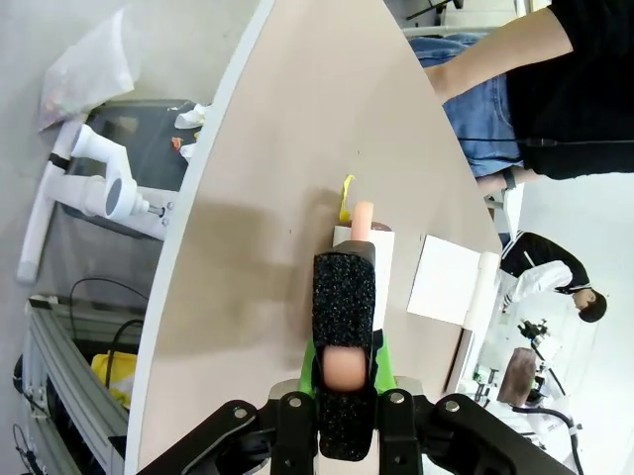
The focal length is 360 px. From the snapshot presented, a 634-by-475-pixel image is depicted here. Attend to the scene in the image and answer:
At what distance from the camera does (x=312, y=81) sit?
0.727 ft

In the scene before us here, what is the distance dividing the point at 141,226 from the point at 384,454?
1.071 ft

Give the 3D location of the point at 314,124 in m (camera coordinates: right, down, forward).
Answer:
(-0.002, -0.080, 0.233)

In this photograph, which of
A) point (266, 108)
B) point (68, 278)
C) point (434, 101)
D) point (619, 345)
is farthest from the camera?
point (619, 345)

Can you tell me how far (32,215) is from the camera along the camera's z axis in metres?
0.706

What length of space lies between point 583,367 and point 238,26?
3.938 metres

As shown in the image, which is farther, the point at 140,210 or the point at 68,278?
the point at 68,278

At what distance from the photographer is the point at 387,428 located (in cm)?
8.5

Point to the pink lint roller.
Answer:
(384, 268)

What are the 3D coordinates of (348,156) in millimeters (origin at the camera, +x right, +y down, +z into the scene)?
(24, -67, 271)

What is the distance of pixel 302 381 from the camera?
0.113 metres

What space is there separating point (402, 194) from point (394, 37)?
16.2 centimetres

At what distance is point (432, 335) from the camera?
1.884 ft

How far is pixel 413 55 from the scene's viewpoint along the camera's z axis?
13.20 inches

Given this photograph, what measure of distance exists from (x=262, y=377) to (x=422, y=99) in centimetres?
32.7

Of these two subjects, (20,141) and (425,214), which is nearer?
(425,214)

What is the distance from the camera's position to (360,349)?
0.346 ft

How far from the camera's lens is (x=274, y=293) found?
234 millimetres
